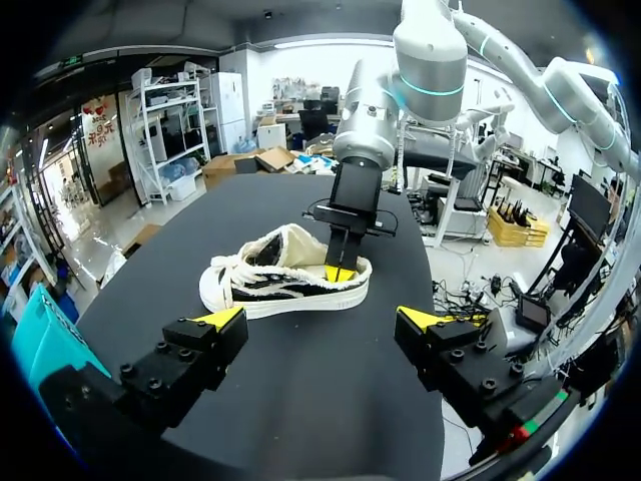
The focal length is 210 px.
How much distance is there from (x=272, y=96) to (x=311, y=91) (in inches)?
38.44

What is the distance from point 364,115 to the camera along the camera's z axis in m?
0.265

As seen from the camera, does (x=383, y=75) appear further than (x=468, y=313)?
No

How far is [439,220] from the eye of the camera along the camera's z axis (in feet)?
5.403

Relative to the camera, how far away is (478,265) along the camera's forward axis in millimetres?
1379

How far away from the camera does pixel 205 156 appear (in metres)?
3.119

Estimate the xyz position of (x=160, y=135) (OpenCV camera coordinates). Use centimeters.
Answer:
(-221.8, -136.1, 202.7)

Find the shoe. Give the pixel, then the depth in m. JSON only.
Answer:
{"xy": [271, 282], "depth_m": 0.256}

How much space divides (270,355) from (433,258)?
155.2 cm

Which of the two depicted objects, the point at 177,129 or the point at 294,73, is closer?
the point at 177,129

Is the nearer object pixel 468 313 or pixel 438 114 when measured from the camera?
pixel 438 114

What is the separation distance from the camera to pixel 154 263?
37.1 centimetres

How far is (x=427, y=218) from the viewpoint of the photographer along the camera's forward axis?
175.8 cm

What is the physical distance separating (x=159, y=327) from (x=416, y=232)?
543 millimetres

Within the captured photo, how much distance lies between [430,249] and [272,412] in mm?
1677

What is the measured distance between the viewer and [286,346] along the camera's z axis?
24.7cm

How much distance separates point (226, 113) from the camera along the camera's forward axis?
328.7 centimetres

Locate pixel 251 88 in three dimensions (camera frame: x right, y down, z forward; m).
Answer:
(-1.571, -3.255, 3.695)
